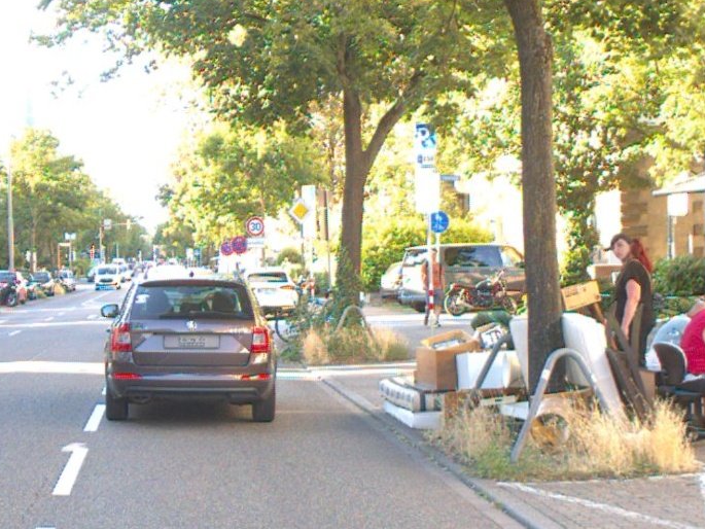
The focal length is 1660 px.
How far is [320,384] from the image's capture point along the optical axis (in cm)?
2228

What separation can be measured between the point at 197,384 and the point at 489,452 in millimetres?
3704

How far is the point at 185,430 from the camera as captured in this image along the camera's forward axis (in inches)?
619

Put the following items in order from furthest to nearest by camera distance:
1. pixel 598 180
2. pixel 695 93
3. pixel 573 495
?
1. pixel 598 180
2. pixel 695 93
3. pixel 573 495

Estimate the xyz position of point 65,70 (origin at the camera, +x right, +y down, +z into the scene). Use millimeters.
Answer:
(-5453, -3515, 31189)

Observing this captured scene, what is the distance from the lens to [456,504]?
36.6 ft

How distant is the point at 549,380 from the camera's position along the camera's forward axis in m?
12.8

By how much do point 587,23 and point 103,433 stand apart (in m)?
6.42

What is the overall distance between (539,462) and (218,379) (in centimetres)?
415

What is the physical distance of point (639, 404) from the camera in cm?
1306

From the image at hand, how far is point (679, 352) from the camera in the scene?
13.8m

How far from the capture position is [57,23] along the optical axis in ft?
102

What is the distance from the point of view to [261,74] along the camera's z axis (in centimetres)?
2802

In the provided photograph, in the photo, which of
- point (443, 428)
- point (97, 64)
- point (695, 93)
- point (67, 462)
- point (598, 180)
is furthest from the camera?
point (598, 180)

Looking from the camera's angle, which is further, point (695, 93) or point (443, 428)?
point (695, 93)

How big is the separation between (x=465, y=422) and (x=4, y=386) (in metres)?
8.66

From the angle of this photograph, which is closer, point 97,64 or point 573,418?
point 573,418

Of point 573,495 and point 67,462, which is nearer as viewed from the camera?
point 573,495

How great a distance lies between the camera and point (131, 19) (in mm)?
28318

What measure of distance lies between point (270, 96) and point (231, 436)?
14.2 m

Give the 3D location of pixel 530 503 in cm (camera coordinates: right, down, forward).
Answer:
(115, 149, 1102)

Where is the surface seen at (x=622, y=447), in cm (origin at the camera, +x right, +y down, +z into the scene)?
(196, 128, 1245)

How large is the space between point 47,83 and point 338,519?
2209 cm
